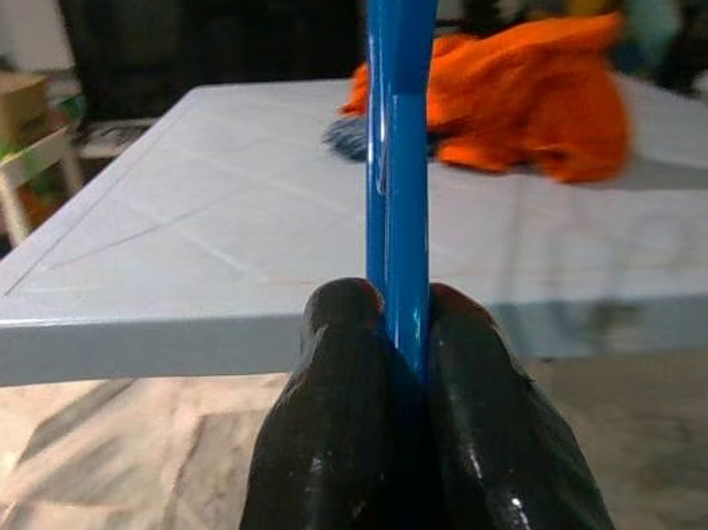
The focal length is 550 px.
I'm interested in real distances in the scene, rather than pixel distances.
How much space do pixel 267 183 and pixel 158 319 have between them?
0.213m

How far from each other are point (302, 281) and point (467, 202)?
0.167 m

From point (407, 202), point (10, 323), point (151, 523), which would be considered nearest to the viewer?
point (407, 202)

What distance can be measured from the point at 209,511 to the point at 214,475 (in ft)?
0.278

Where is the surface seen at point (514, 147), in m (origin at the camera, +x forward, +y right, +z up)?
(0.451, 0.133, 0.097)

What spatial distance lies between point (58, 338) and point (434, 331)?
28.8 cm

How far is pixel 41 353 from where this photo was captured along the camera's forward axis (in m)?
0.305

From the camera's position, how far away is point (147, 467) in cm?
114.0

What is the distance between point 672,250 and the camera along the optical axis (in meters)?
0.358

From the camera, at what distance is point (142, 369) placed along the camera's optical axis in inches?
12.25

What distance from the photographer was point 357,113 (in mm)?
637

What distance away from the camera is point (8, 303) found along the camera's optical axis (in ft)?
1.063

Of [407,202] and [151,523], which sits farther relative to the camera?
[151,523]

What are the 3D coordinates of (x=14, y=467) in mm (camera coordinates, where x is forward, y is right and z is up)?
(1149, -715, -427)

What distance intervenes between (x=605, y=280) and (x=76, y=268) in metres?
0.335

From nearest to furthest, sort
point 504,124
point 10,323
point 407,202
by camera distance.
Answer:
point 407,202 → point 10,323 → point 504,124

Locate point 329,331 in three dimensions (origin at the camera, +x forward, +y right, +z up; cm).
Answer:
(7.4, -0.3, -0.9)

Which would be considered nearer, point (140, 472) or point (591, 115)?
point (591, 115)

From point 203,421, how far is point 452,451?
4.219ft

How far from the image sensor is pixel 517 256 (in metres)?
0.353

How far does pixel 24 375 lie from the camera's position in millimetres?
308

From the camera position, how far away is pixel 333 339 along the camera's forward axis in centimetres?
7.2

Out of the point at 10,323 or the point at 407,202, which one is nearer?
the point at 407,202
